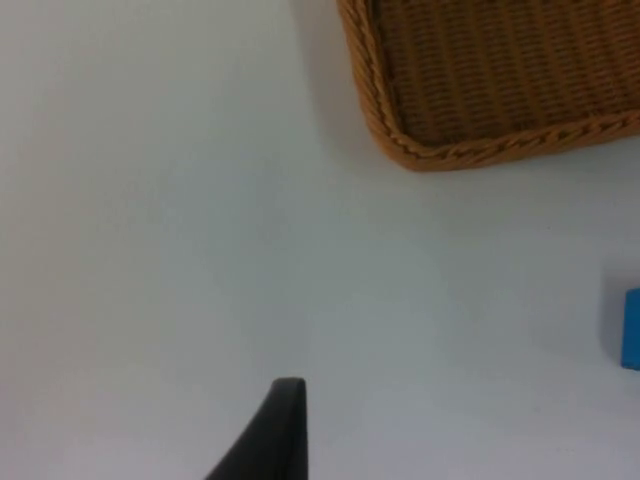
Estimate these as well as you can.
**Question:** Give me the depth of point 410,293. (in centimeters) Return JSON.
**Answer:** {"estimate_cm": 38.3}

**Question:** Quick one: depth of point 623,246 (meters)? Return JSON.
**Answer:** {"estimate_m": 0.403}

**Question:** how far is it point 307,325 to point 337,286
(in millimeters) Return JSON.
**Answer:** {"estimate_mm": 31}

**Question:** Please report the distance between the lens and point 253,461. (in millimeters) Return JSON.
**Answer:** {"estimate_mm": 84}

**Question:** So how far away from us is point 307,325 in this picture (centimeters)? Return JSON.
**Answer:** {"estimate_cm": 37.3}

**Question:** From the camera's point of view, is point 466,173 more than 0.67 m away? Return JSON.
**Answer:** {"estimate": false}

